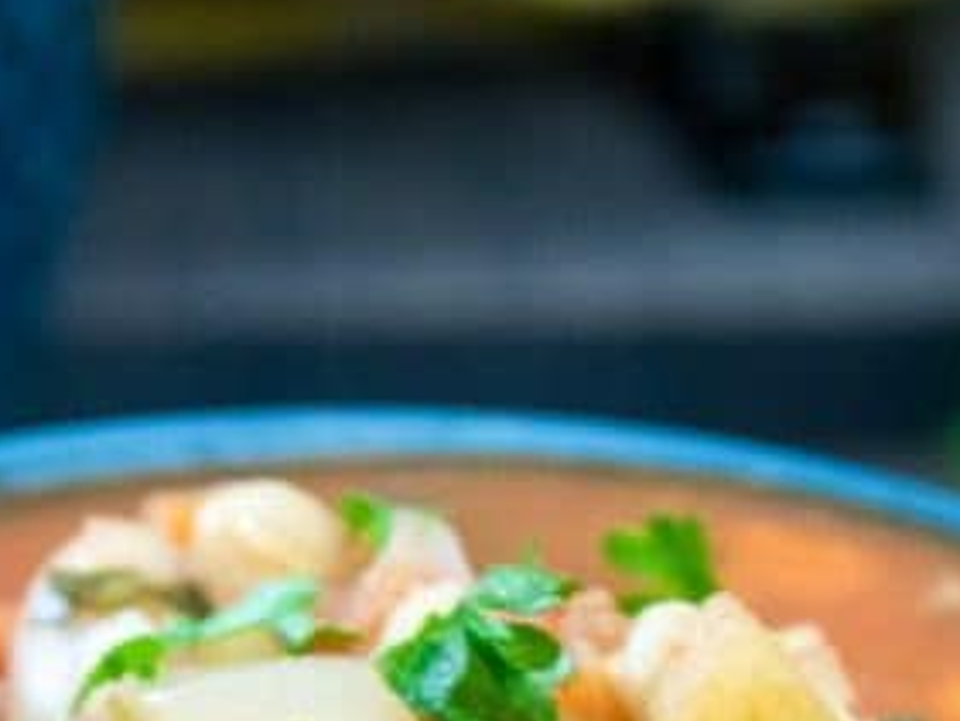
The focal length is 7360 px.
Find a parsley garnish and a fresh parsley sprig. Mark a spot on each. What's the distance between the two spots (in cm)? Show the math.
Parsley garnish: pixel (216, 627), depth ≈ 45.9 cm
Fresh parsley sprig: pixel (486, 674), depth ≈ 44.5 cm
Difference in the image plane ≈ 1.7 cm
Depth difference = 45.9 - 44.5 = 1.4 cm
Distance = √(difference in the image plane² + depth difference²) = √(1.7² + 1.4²) = 2.2 cm
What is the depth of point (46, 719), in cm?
46.3
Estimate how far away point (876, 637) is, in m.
0.49
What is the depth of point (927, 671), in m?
0.48
